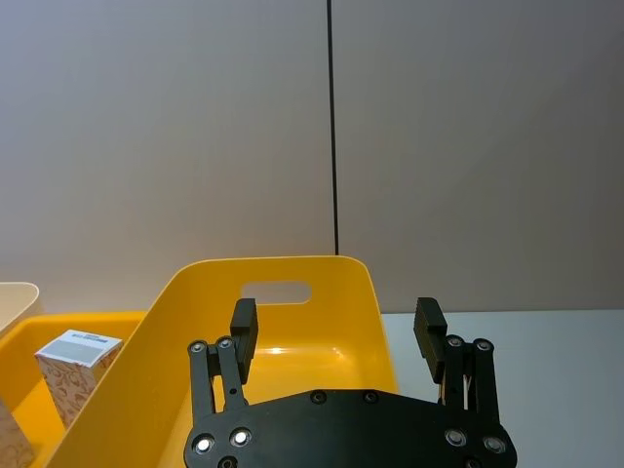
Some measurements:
**Question:** Give the depth of the point at x=68, y=421 relative to the camera. [cm] Tell me briefly.
**Answer:** Maybe 34.3 centimeters.

**Question:** Does the camera see the point at x=536, y=432 from a shorter distance than the point at x=514, y=115?
**Answer:** Yep.

**Question:** Is the point at x=199, y=259 less than 100 centimeters out from the lens?
**Answer:** Yep.

**Question:** For this image, determine the depth of the point at x=197, y=49. [cm] Tell me briefly.
**Answer:** Its depth is about 38.8 centimeters.

**Question:** What distance separates the point at x=469, y=285 from the camera in cm? Tell me briefly.
**Answer:** It's roughly 49.2 centimeters from the lens.

